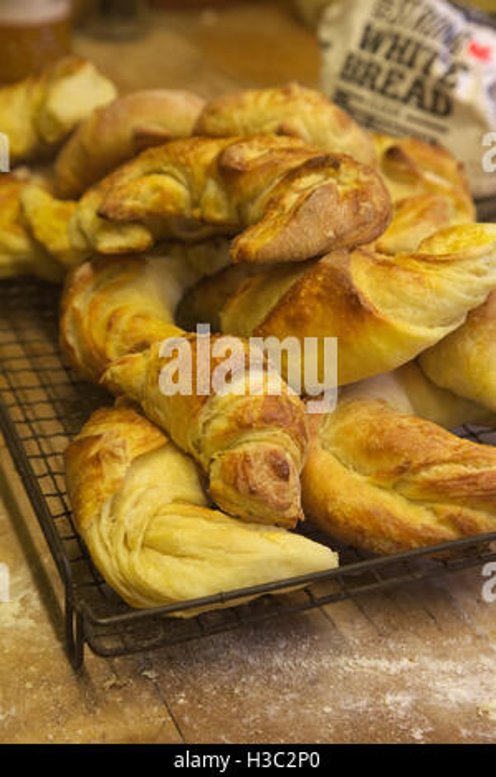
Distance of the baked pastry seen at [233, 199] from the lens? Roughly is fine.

Looks like 61 centimetres.

